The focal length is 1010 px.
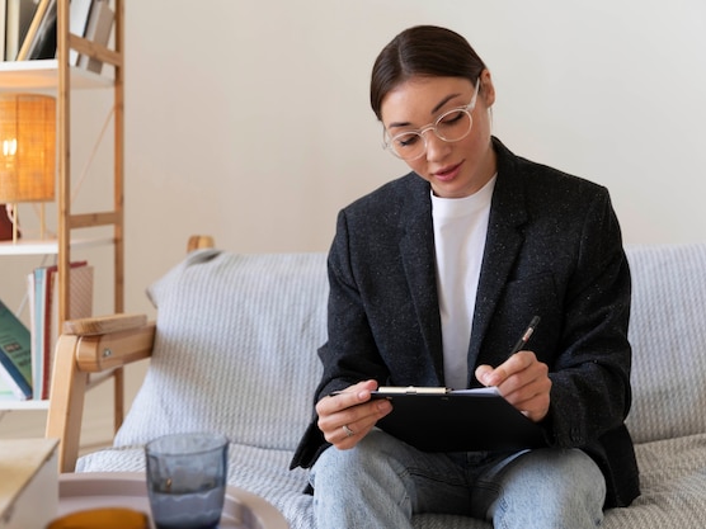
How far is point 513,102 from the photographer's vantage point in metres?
2.46

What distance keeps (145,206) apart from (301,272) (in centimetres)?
94

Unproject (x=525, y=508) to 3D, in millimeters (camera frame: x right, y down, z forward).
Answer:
(220, 312, 1290)

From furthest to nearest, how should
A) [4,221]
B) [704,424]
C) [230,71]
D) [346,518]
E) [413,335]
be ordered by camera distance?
[230,71] > [4,221] > [704,424] > [413,335] > [346,518]

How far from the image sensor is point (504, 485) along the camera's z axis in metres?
1.37

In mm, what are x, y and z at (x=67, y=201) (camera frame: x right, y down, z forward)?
(-590, -131, 2075)

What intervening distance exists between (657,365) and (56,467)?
118 cm

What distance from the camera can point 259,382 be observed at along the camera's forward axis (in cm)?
191

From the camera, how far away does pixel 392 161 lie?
8.45 feet

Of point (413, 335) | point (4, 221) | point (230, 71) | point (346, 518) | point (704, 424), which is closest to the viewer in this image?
point (346, 518)

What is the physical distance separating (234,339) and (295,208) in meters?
0.79

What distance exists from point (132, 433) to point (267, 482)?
15.1 inches

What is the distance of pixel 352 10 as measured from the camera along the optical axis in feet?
8.40

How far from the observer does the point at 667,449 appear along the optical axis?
5.73ft

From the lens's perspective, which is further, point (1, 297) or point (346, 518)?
point (1, 297)

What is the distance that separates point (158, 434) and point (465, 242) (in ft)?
2.35

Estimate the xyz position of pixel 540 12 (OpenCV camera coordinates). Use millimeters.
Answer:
(451, -608, 2430)

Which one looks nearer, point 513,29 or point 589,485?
point 589,485

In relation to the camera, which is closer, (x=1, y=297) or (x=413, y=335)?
(x=413, y=335)

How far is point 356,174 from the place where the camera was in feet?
8.52

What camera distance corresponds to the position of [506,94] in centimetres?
246

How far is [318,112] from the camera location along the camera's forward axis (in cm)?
261

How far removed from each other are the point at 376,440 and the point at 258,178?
4.61ft
